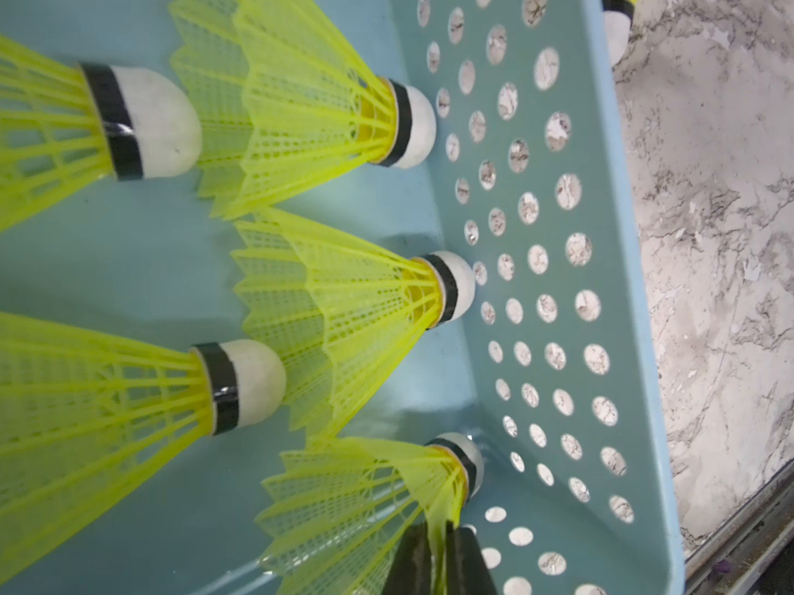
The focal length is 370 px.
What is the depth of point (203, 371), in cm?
9.8
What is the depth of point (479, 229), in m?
0.13
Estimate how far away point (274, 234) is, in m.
0.12
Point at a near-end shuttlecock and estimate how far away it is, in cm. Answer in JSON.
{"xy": [343, 304], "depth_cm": 11.5}
